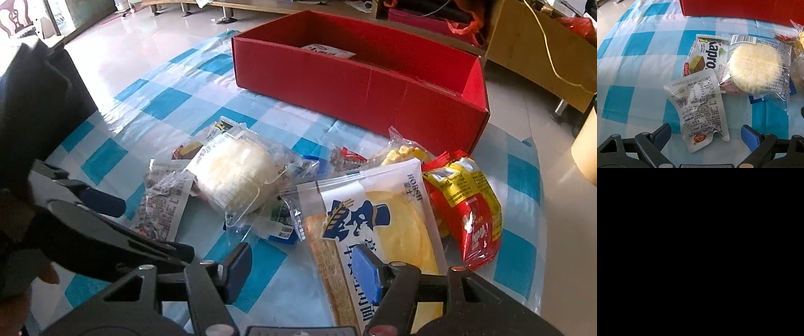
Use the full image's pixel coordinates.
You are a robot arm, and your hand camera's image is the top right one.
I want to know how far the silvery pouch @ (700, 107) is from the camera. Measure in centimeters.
Approximately 15.2cm.
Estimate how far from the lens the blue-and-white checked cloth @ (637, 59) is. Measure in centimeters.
Maybe 21.3cm.
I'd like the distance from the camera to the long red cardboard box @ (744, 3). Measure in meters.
It's about 0.201m away.
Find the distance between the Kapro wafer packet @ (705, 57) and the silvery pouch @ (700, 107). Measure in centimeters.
6.6cm
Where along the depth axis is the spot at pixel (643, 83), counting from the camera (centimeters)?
The depth is 19.3cm.
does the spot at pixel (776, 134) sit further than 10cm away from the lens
Yes
